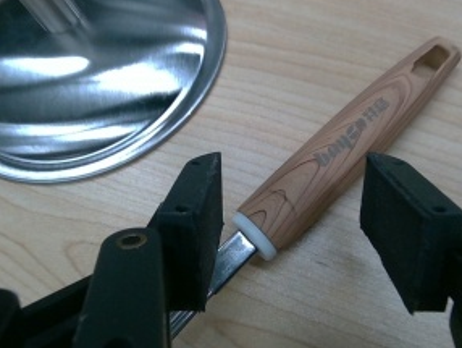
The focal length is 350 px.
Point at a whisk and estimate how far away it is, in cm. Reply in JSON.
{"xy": [349, 152], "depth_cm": 13.0}
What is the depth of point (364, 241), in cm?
13.1
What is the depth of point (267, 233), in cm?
12.0
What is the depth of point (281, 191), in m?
0.124
